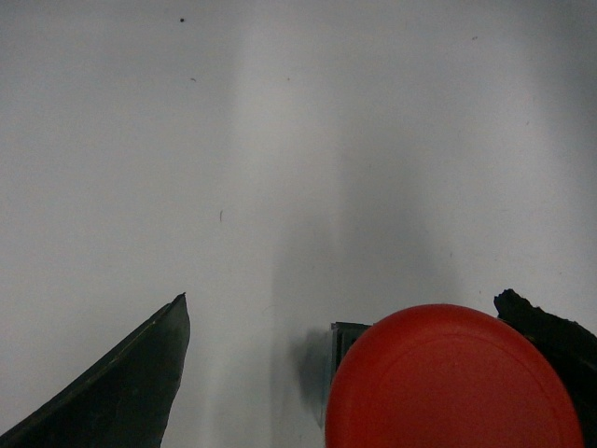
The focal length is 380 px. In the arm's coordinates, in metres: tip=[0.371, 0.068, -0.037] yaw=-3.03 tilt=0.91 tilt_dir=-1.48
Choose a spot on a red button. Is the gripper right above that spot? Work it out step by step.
Red button: pixel (440, 375)
Going straight down, the gripper lands at: (331, 328)
Offset right in the image ≈ 0.013 m
Offset up in the image ≈ -0.016 m
Image right, in the arm's axes = (cos(yaw), sin(yaw)) = (cos(-3.03), sin(-3.03)) = (-0.994, -0.111)
Image up, in the arm's axes = (-sin(yaw), cos(yaw)) = (0.111, -0.994)
Move = offset right · image right + offset up · image up = 0.013 · (-0.994, -0.111) + (-0.016) · (0.111, -0.994) = (-0.015, 0.014) m
Target = tip + move = (0.371, 0.068) + (-0.015, 0.014) = (0.356, 0.082) m
Distance to move = √((-0.015)² + 0.014²) = 0.021 m
Lined up (within 0.02 m)? 0.021 ≥ 0.02, so no
